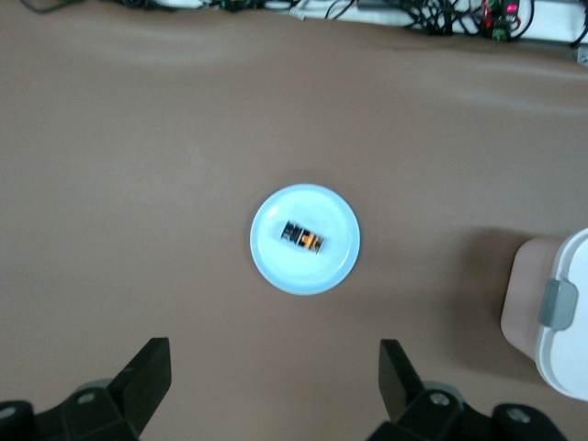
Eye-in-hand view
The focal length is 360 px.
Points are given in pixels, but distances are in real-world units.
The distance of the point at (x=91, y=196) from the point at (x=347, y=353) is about 20.7 inches.
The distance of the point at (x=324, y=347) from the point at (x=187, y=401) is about 10.2 inches.
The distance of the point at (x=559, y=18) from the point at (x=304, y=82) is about 18.0 inches.
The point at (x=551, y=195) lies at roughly 24.5 inches from the camera.
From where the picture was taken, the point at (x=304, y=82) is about 24.2 inches away.
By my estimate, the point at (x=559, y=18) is 24.3 inches from the camera.
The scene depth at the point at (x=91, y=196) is 24.3 inches.
